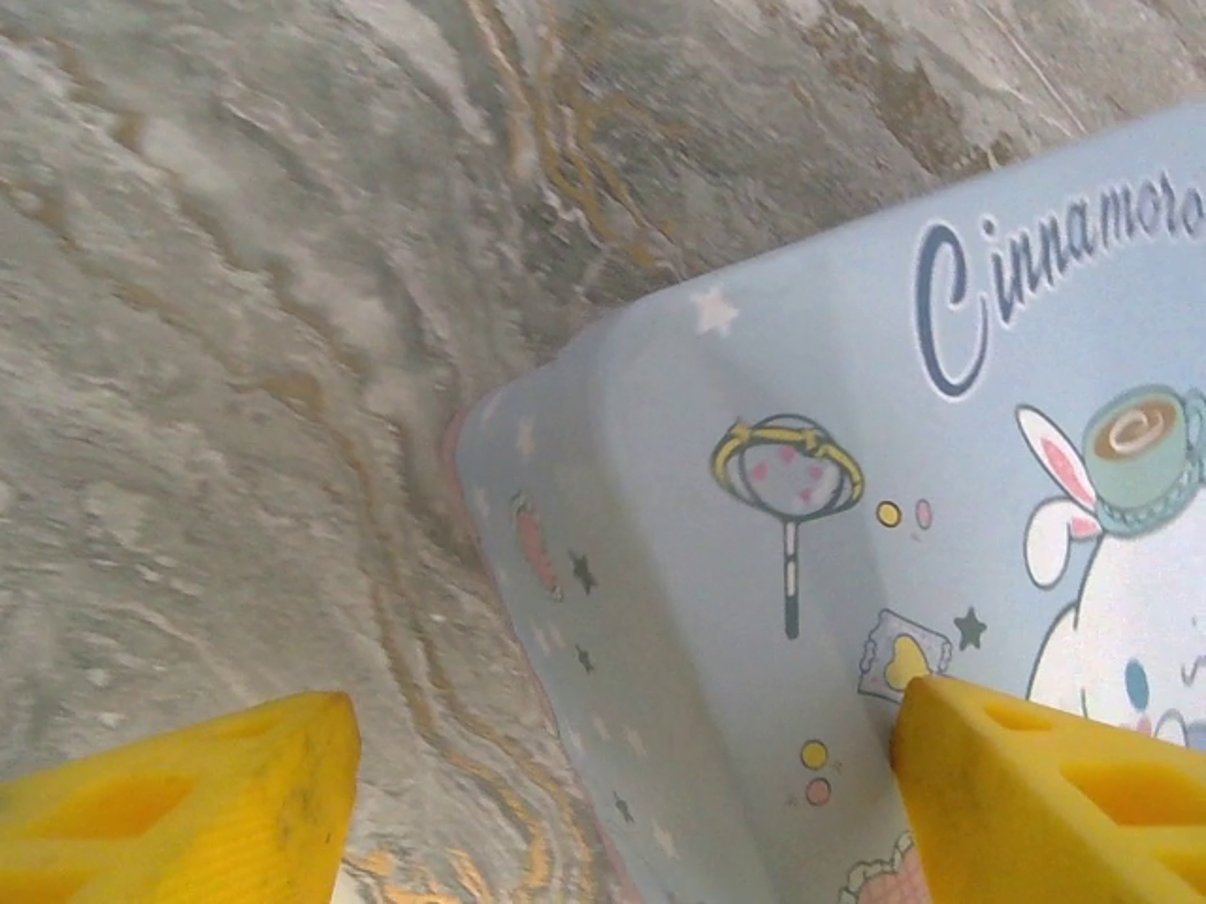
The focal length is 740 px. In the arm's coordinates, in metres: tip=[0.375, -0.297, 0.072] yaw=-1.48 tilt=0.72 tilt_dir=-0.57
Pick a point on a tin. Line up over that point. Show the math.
Tin: pixel (754, 565)
Where the gripper would land: (622, 731)
Offset right in the image ≈ 0.008 m
Offset up in the image ≈ 0.020 m
Image right, in the arm's axes = (cos(yaw), sin(yaw)) = (cos(-1.48), sin(-1.48)) = (0.091, -0.996)
Image up, in the arm's axes = (-sin(yaw), cos(yaw)) = (0.996, 0.091)
Move = offset right · image right + offset up · image up = 0.008 · (0.091, -0.996) + 0.020 · (0.996, 0.091) = (0.021, -0.006) m
New position = tip + move = (0.375, -0.297) + (0.021, -0.006) = (0.396, -0.303) m
Distance to move = √(0.021² + (-0.006)²) = 0.022 m
Lined up already (within 0.02 m)? 0.022 ≥ 0.02, so no
